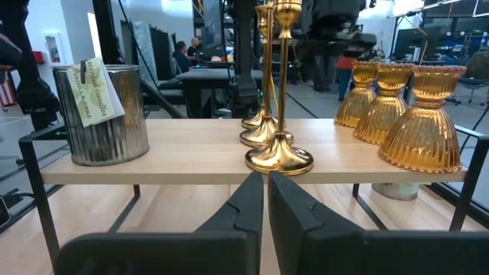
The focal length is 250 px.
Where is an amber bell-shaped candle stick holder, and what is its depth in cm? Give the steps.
Pixel: (420, 145)
Endpoints: (419, 171), (424, 66)
Size in the image = √((424 - 419)² + (171 - 66)²) = 105 px
True size ≈ 9.8 cm
Depth = focal length · true size / size in the image = 250 · 9.8 / 105 = 23.3 cm
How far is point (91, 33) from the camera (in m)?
4.727
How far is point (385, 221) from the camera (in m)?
0.387
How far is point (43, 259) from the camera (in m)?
0.320
